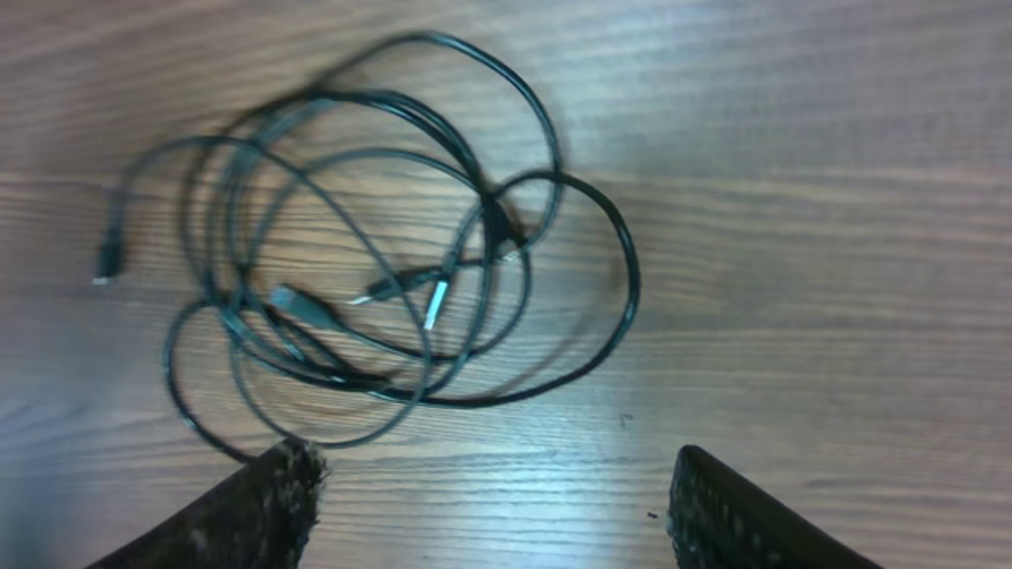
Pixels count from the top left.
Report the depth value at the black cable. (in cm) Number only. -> 30.4
